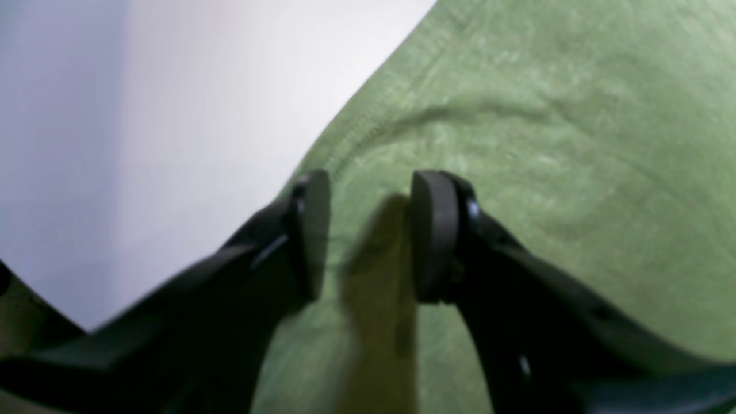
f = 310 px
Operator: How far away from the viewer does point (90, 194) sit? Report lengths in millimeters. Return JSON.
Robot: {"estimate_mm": 105}
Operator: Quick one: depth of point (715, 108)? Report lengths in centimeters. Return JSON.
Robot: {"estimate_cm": 14.8}
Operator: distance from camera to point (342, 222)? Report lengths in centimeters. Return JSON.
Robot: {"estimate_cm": 11.5}
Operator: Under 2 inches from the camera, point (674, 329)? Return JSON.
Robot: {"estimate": false}
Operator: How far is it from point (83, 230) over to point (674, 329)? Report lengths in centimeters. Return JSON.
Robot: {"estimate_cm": 23.4}
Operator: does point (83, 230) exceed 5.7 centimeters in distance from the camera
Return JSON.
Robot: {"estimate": true}
